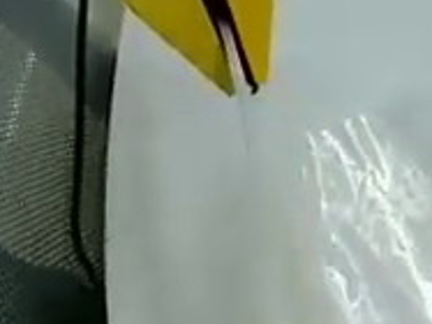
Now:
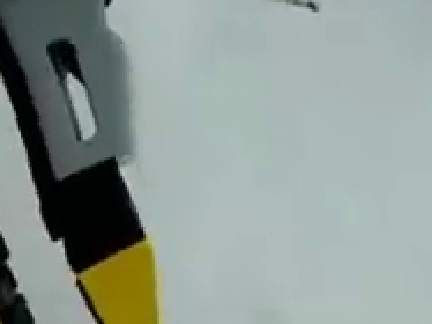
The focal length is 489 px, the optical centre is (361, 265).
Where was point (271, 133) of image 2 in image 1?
out of view
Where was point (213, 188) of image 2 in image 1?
[406, 17]
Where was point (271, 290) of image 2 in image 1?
out of view
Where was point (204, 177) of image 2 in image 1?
[395, 9]
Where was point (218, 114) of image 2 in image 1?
out of view
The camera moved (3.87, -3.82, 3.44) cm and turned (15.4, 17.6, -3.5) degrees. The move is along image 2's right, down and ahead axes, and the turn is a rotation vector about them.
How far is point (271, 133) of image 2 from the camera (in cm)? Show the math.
Same point in image 1: out of view, so can't triangulate
Estimated depth: about 42.1 cm
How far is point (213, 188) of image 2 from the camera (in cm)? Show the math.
Same point in image 1: (406, 17)
Lens distortion: too large to triangulate
Estimated depth: about 33.6 cm
